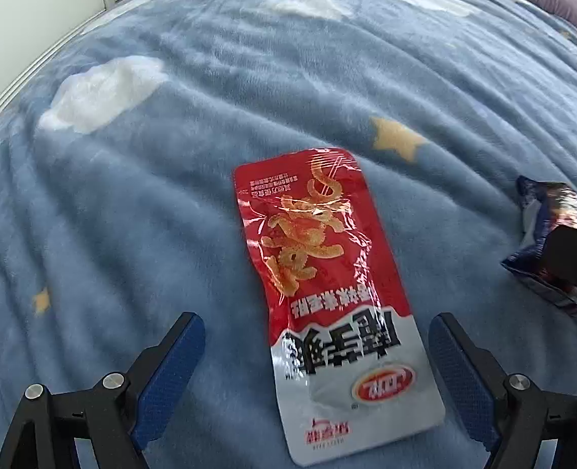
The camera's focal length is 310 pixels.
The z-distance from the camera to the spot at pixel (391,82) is 8 in.
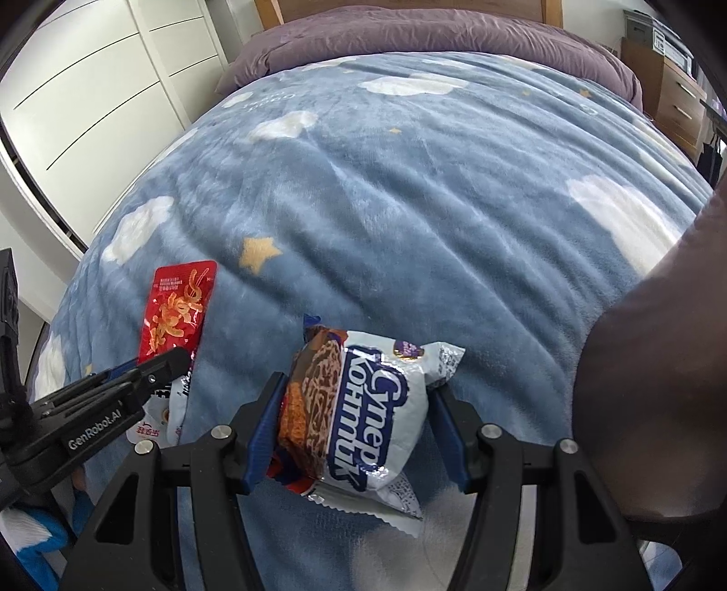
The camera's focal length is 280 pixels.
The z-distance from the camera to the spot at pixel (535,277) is 5 in.
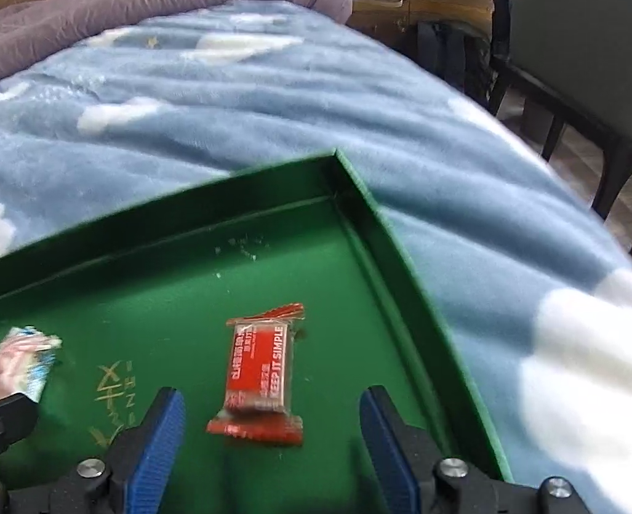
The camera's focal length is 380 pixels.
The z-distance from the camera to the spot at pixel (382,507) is 5 in.
